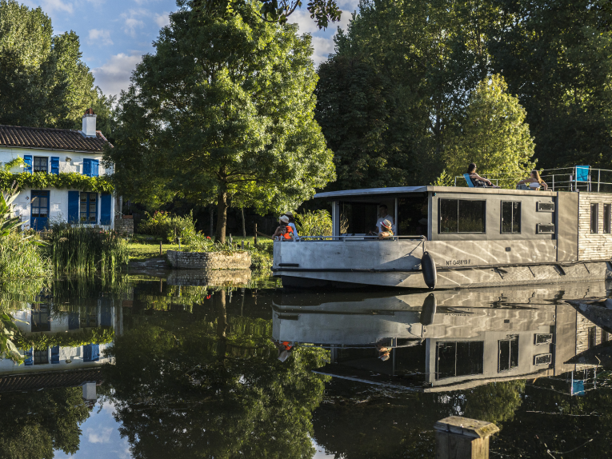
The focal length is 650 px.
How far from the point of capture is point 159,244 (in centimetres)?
2957

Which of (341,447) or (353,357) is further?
(353,357)

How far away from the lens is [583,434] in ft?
17.9

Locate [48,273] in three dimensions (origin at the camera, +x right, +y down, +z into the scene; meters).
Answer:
(-7.31, 1.26, 17.68)

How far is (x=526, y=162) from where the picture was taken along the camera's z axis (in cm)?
3306

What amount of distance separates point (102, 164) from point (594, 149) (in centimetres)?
2748

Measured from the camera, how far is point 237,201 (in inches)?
992

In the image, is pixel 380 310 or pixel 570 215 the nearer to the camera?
pixel 380 310

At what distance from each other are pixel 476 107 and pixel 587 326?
918 inches

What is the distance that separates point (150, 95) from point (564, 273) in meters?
15.2

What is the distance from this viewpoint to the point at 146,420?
18.1ft

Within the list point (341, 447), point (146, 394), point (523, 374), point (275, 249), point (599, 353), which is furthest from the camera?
point (275, 249)

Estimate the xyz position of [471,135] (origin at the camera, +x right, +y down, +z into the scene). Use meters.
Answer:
(8.07, -4.62, 33.35)

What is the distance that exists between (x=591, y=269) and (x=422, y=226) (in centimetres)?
714

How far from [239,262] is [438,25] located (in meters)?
27.3

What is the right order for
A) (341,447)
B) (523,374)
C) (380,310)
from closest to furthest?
1. (341,447)
2. (523,374)
3. (380,310)

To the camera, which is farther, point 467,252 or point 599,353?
point 467,252

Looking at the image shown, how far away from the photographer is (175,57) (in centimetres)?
2301

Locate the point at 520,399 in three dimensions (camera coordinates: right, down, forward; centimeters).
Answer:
(205, 165, 650)

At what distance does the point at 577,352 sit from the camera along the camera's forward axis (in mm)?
9085

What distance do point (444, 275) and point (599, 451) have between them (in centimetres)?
1150

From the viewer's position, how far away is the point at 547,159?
40.3 meters

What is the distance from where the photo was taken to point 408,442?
5162 millimetres
